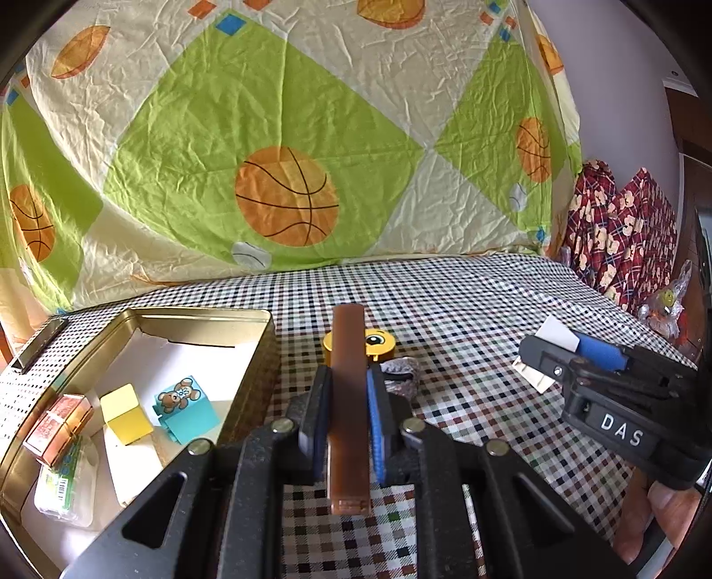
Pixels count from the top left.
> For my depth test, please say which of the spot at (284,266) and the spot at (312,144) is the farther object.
The spot at (284,266)
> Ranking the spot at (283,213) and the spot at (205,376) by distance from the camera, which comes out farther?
The spot at (283,213)
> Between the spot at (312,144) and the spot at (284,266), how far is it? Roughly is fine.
20cm
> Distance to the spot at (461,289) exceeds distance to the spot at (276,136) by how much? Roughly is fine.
7cm
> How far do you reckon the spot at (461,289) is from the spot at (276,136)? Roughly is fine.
36cm
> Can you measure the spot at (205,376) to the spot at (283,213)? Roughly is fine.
26cm
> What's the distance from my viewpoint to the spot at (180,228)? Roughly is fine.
35cm
